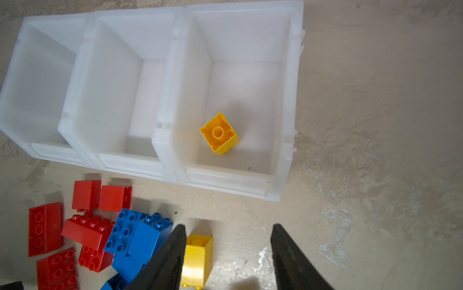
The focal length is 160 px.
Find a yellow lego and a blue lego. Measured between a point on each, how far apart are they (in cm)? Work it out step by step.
Yellow lego: pixel (219, 134), depth ≈ 18.9 cm
Blue lego: pixel (153, 230), depth ≈ 19.7 cm
Gap across the image ≈ 13.4 cm
Depth gap = 19.7 - 18.9 = 0.8 cm
Total distance = √(gap across the image² + depth gap²) = √(13.4² + 0.8²) = 13.4 cm
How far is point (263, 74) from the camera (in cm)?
22.7
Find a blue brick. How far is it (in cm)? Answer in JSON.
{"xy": [127, 266], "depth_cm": 21.3}
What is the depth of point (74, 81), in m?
0.19
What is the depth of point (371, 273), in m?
0.18
